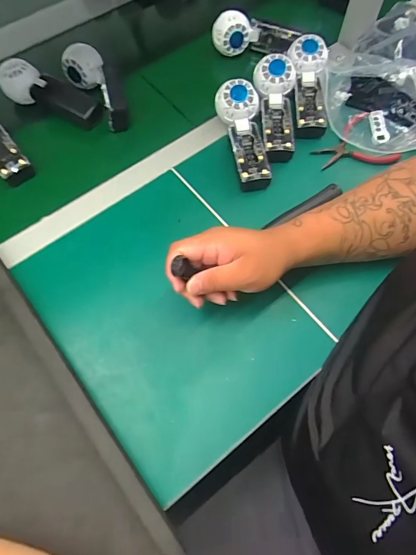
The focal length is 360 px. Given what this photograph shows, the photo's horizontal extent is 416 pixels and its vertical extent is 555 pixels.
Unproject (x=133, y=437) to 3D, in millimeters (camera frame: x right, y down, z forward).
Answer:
(-81, 174, 397)

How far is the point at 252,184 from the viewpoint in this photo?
514mm

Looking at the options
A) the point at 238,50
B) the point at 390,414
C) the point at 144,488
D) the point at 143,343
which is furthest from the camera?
the point at 238,50

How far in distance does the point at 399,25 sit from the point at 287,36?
7.54 inches

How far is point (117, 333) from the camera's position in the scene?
44.7 centimetres

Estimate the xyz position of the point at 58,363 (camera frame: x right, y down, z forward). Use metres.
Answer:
(-0.172, 0.099, 0.419)

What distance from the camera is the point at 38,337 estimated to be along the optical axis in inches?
16.86

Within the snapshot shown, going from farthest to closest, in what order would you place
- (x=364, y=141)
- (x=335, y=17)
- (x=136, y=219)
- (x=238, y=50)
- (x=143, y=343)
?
(x=335, y=17) > (x=238, y=50) > (x=364, y=141) > (x=136, y=219) > (x=143, y=343)

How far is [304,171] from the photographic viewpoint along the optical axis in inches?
21.51

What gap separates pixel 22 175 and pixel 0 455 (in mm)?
372

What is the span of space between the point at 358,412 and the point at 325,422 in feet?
0.178

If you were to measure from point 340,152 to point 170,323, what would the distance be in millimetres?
361

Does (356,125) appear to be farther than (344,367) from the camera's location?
Yes

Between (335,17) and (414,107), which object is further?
(335,17)

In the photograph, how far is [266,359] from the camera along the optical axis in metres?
0.434

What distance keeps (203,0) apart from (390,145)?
2.058ft

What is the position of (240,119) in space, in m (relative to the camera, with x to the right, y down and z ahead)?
(0.048, -0.236, 0.544)

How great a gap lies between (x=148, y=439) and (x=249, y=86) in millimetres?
494

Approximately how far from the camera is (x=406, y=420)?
256 mm

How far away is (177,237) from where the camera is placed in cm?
50.3

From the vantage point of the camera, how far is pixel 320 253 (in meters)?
0.417

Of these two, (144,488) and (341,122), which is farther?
(341,122)

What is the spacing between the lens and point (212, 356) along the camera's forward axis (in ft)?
1.430
